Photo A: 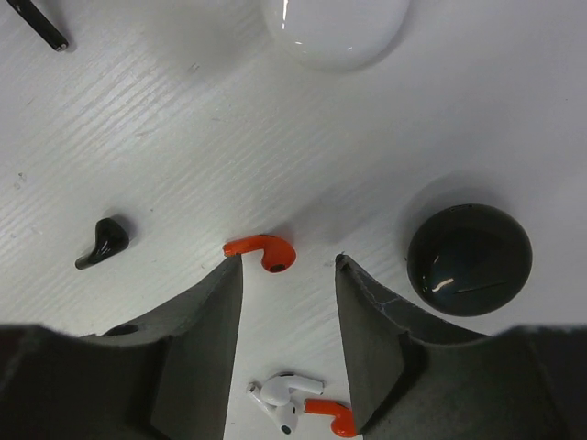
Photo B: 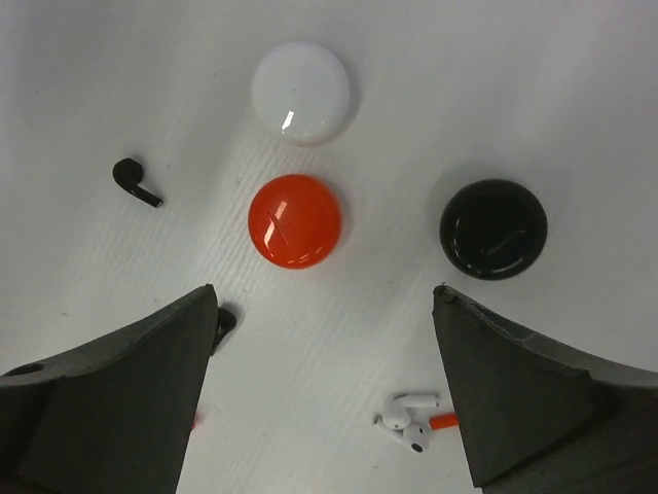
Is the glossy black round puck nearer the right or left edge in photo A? right
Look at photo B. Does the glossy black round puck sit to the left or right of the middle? right
